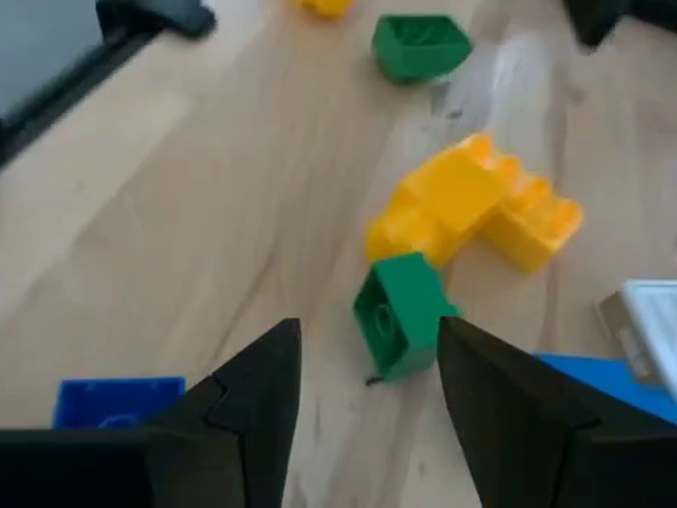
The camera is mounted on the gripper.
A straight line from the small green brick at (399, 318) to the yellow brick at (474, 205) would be 62 mm long.
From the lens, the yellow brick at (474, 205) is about 176 mm away.
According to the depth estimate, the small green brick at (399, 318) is 141 mm from the camera.
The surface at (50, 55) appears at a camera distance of 217 mm.
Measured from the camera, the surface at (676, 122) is 303 mm away.
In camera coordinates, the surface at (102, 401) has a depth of 117 mm.
